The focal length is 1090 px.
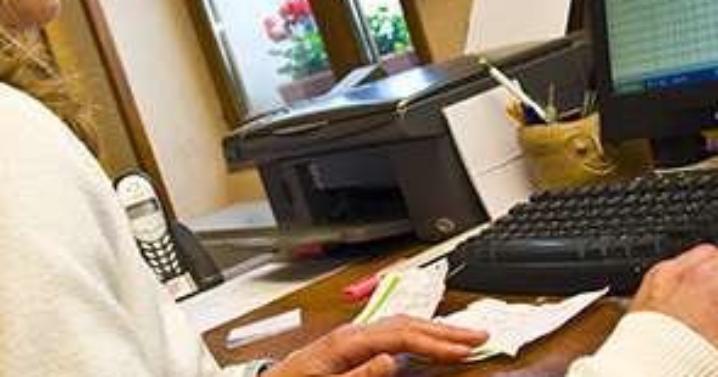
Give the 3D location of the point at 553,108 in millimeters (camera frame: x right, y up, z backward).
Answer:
(233, 96, -1300)

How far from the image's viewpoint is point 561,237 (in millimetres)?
934

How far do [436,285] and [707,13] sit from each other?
14.4 inches

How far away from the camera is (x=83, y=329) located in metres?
0.59

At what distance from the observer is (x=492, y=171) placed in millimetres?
1258

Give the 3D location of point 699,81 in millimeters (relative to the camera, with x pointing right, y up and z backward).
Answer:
(327, 103, -1044)

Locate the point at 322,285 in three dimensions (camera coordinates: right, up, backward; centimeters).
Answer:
(-4, -11, -131)

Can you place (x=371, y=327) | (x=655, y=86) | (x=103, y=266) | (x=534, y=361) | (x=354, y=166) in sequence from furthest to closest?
(x=354, y=166), (x=655, y=86), (x=371, y=327), (x=534, y=361), (x=103, y=266)

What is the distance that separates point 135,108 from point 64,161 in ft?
7.44

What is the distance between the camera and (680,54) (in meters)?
1.07

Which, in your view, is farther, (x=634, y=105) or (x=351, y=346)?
(x=634, y=105)

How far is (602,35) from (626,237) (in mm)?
358

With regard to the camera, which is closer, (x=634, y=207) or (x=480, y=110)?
(x=634, y=207)

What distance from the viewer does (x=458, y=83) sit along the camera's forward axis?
1253 mm

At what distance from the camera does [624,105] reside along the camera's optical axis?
1135 mm

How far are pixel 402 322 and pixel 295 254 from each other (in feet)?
2.17

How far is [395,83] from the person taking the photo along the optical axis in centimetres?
142

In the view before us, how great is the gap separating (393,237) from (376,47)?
0.87 meters

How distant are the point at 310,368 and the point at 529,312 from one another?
0.20 m

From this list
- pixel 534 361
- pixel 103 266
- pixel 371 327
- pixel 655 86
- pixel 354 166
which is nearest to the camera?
pixel 103 266

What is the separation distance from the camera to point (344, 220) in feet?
4.78

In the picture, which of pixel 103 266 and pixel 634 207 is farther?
pixel 634 207

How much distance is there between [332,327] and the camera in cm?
110
